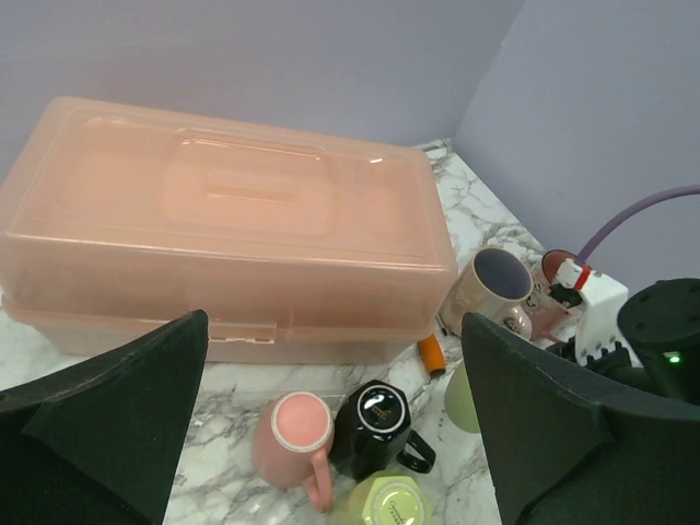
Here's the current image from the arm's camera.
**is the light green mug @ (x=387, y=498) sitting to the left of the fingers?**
no

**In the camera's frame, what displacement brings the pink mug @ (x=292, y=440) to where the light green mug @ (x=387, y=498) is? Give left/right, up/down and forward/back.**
right: 3.3 inches, down: 1.7 inches, back: 0.6 inches

